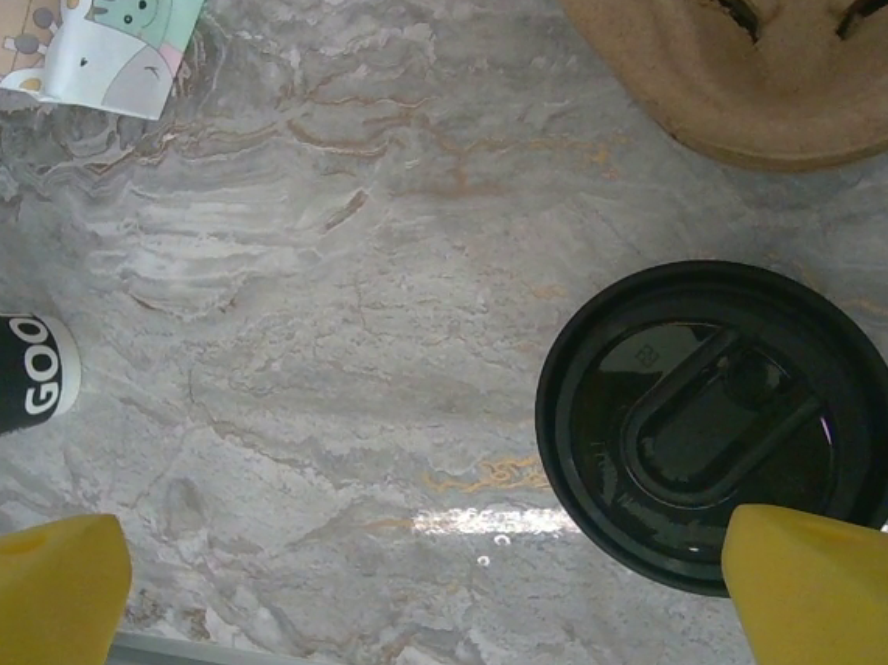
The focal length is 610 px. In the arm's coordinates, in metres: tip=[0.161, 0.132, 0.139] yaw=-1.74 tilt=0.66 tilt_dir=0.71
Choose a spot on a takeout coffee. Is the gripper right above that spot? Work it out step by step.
Takeout coffee: at (722, 426)
Spot straight below the gripper: (580, 427)
Error right in the image ≈ 0.035 m
Error up in the image ≈ 0.004 m
Image right, in the arm's axes = (cos(yaw), sin(yaw)) = (cos(-1.74), sin(-1.74)) = (-0.168, -0.986)
Image up, in the arm's axes = (-sin(yaw), cos(yaw)) = (0.986, -0.168)
Move = error right · image right + error up · image up = 0.035 · (-0.168, -0.986) + 0.004 · (0.986, -0.168) = (-0.002, -0.035) m
New position = tip + move = (0.161, 0.132) + (-0.002, -0.035) = (0.159, 0.097) m
Distance to move = √((-0.002)² + (-0.035)²) = 0.035 m
Lined up (within 0.02 m)? 0.035 ≥ 0.02, so no
